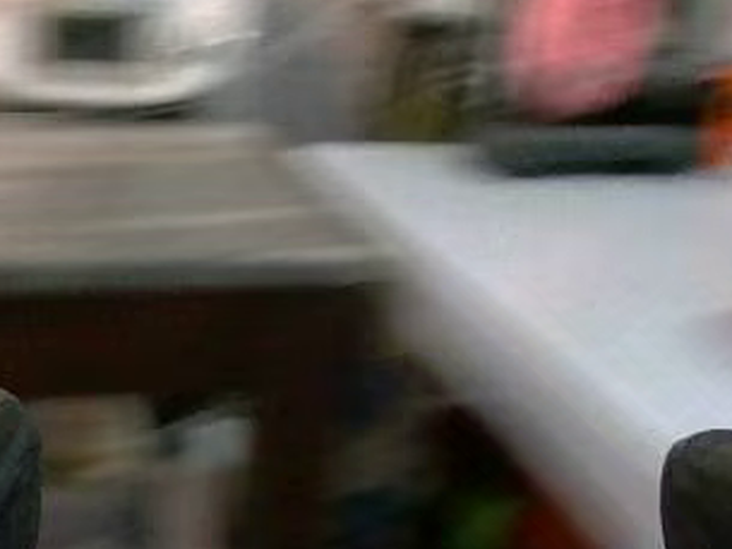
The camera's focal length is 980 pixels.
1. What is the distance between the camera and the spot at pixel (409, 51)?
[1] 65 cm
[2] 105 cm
[2] 105 cm
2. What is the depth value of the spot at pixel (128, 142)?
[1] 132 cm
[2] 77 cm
[2] 77 cm
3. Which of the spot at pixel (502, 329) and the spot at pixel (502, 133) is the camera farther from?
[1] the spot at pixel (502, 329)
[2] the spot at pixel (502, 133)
[2] the spot at pixel (502, 133)
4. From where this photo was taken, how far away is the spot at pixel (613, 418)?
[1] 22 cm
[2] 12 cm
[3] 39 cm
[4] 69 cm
[3] 39 cm
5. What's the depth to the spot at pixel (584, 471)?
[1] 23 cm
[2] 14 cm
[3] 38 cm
[3] 38 cm
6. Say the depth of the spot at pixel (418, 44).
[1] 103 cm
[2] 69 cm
[1] 103 cm
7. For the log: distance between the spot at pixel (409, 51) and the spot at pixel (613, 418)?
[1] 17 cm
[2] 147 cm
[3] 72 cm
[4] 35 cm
[3] 72 cm
